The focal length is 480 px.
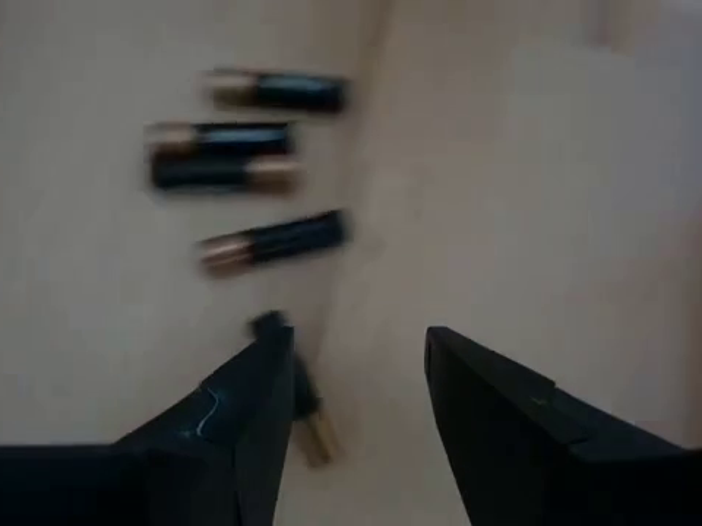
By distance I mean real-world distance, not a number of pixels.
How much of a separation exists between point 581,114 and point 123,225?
0.154 metres

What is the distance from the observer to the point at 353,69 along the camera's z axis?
0.159 meters

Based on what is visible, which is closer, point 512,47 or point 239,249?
point 239,249

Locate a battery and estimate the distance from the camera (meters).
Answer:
[310,424], 0.129 meters

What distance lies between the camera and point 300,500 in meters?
0.127

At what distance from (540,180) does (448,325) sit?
0.191 feet

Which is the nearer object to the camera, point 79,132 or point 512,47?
point 79,132

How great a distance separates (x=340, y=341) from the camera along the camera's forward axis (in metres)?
0.138

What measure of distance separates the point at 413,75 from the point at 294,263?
77mm

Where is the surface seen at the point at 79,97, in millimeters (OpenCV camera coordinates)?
(-85, -52, 142)

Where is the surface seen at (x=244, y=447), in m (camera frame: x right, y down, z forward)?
(-0.014, 0.024, 0.062)

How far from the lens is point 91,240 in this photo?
133 mm

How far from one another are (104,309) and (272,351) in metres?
0.068

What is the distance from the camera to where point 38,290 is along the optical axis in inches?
5.00

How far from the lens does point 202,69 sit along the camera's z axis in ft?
0.494

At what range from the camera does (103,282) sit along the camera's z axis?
130 millimetres

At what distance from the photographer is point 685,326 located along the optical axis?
0.157m

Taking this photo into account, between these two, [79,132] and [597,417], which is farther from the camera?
[79,132]
